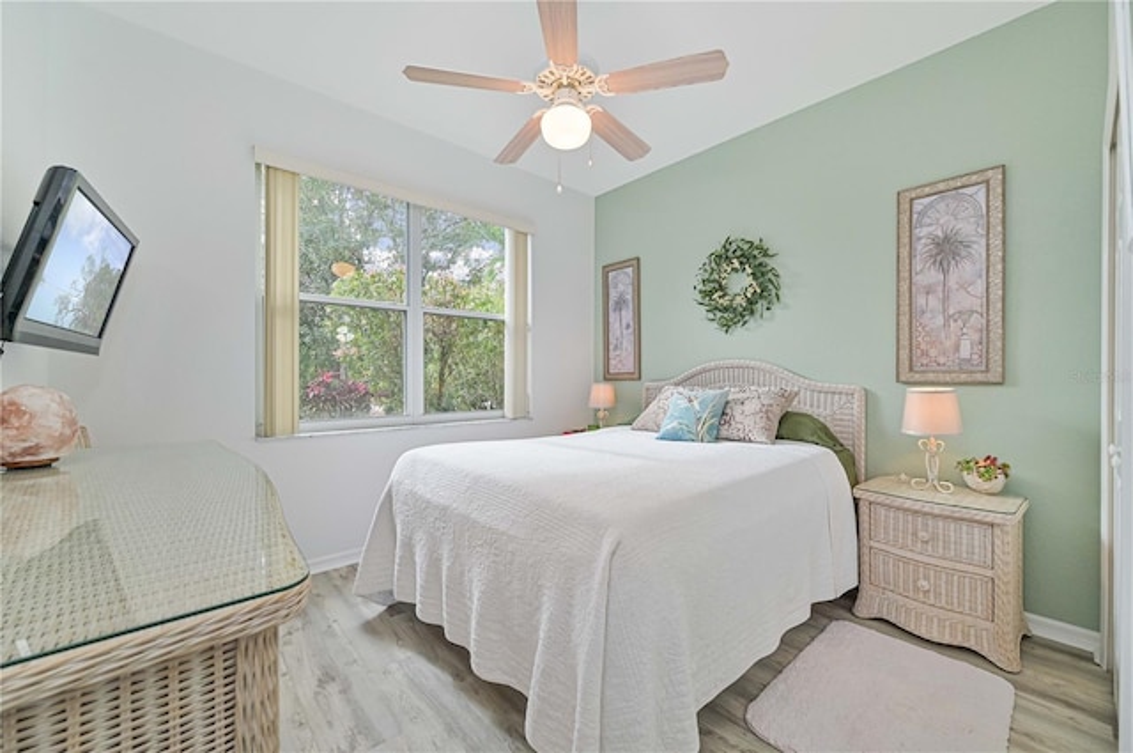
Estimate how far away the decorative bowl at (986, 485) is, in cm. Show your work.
Edges: (962, 478), (1006, 480)
Actual span ≈ 21.0 cm
Span in pixels = √((1006 − 962)² + (480 − 478)²) = 44 px
Focal length ≈ 460 px
Depth = focal length × actual span ÷ span in pixels = 460 × 21.0 ÷ 44 = 219.5 cm
